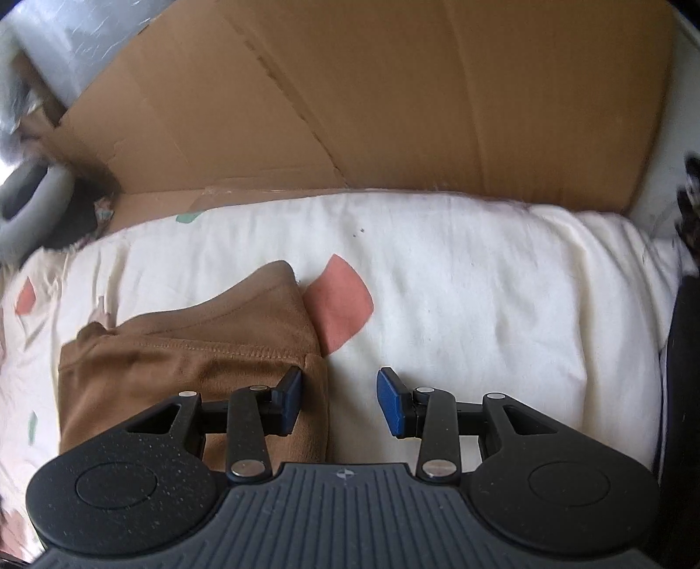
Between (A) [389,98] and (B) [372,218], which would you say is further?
(B) [372,218]

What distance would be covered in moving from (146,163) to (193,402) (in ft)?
1.475

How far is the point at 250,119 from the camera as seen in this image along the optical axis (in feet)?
0.781

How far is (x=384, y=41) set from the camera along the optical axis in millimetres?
132

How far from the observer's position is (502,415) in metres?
0.075

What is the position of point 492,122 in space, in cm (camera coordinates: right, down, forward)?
(8.1, -9.7, 15.3)

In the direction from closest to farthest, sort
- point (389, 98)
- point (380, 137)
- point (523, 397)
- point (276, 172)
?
point (523, 397) < point (389, 98) < point (380, 137) < point (276, 172)

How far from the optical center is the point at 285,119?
0.223 metres

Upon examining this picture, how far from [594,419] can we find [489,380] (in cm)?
5.5

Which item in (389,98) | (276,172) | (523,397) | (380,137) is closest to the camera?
(523,397)

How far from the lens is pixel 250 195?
0.991 ft

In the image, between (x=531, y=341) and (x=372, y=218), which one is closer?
(x=531, y=341)

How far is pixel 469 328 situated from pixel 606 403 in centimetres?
7.9

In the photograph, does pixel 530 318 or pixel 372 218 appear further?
pixel 372 218

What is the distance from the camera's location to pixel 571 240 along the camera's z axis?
0.144 metres

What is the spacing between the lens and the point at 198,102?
0.243 metres

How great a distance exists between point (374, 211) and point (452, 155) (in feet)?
0.212

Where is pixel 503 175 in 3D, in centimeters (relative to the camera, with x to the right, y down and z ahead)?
(9.8, -7.7, 18.2)

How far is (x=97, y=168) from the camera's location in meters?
0.461

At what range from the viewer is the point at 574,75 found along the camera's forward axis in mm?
100

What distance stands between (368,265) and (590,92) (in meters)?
0.163

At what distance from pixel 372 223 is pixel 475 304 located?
0.090 m

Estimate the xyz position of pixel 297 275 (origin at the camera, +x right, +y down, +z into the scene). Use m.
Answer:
(-0.034, -0.013, 0.213)
